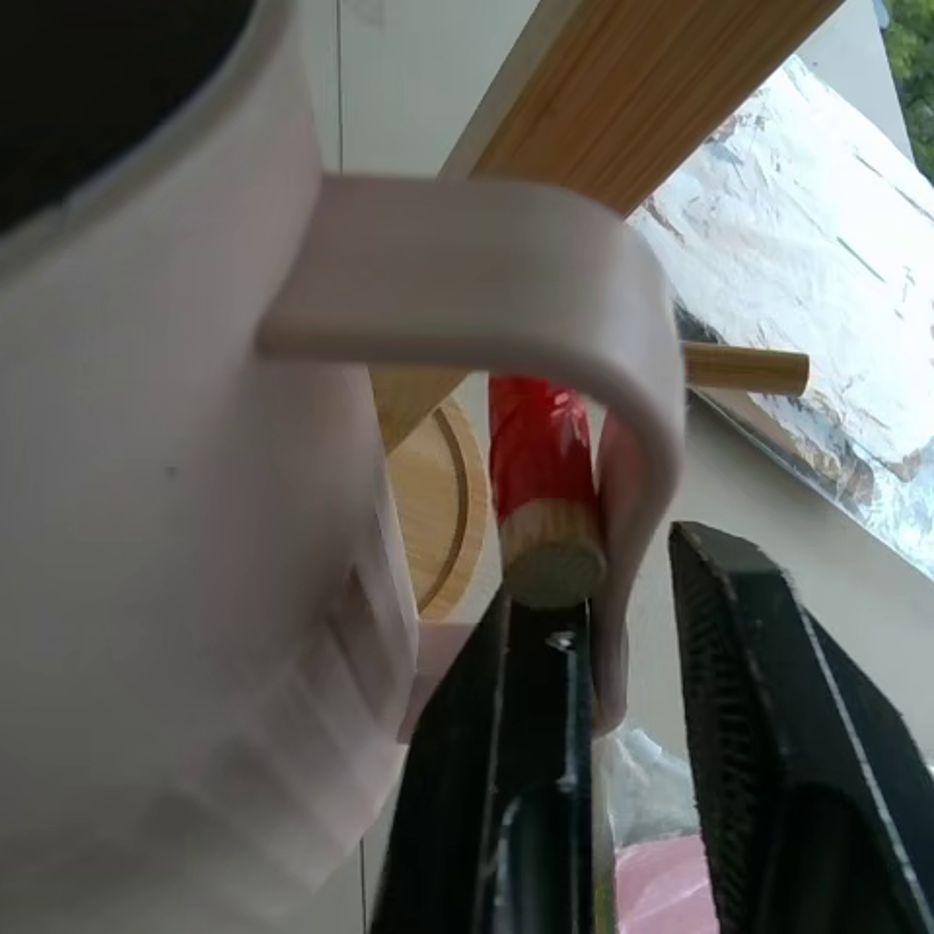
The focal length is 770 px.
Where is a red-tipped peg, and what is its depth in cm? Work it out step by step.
Location: (539, 469)
Edges: (494, 496), (594, 483)
Apparent span = sqrt((594 - 494)**2 + (496 - 483)**2) = 101 px
Actual span ~ 1.0 cm
Distance = focal length * actual span / apparent span = 770 * 1.0 / 101 = 7.6 cm
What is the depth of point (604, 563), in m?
0.073
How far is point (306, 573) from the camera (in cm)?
7.5
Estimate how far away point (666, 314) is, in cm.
6.3
